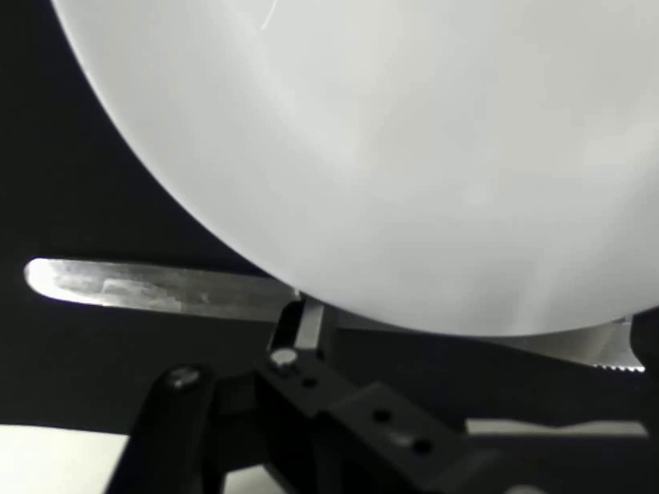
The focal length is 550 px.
The point at x=461, y=468 — depth in inches?
=> about 3.0 inches
Estimate how far from the lens the partly hidden knife at pixel x=160, y=287 is. Answer in inches.
=> about 6.4 inches
In this picture, how far from the camera is the point at x=359, y=365 in inches?
=> about 6.8 inches
Report the point-to-point distance between the partly hidden knife at pixel x=160, y=287 and the point at x=461, y=468. Answer in inches.
=> about 4.3 inches
Depth reading at the point at x=613, y=244 in inches?
=> about 5.3 inches
What's the straight distance from the point at x=359, y=365 over to the point at x=613, y=244 in inches?
=> about 3.3 inches
